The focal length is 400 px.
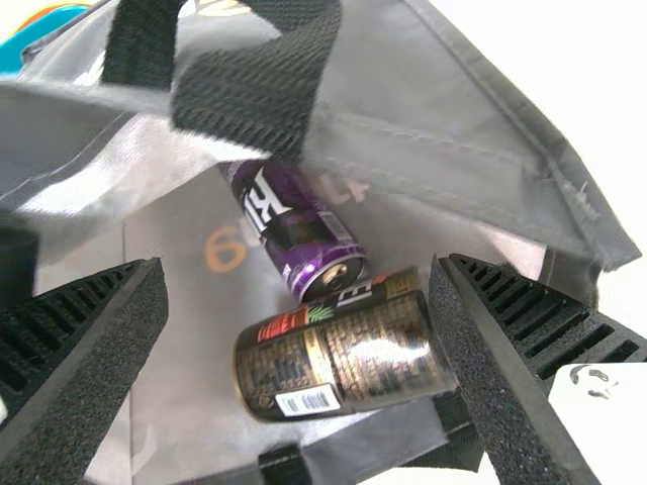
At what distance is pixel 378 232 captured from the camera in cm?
30.0

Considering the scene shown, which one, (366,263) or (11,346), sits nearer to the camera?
(11,346)

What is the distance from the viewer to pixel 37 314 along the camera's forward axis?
82mm

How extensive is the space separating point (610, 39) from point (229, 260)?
33.2 cm

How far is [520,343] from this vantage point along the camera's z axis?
7.6cm

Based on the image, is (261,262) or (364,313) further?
(261,262)

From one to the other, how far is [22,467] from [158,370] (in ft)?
0.848

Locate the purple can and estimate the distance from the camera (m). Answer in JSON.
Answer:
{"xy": [296, 229], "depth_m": 0.256}

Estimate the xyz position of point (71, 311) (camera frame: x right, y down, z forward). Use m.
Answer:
(-0.056, 0.015, 0.087)

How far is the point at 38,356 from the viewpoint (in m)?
0.073

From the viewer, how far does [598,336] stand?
0.077 metres

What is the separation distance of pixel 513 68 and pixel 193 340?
0.338 meters

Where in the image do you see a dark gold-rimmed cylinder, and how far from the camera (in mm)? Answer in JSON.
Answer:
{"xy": [343, 359], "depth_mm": 195}

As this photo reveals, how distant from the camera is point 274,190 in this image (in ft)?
0.912

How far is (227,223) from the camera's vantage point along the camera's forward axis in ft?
1.100

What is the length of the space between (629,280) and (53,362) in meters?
0.286

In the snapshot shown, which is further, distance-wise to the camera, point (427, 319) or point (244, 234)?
point (244, 234)

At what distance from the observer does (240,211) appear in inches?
13.25

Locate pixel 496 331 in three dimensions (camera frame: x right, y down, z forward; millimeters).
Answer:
(35, 18, 79)
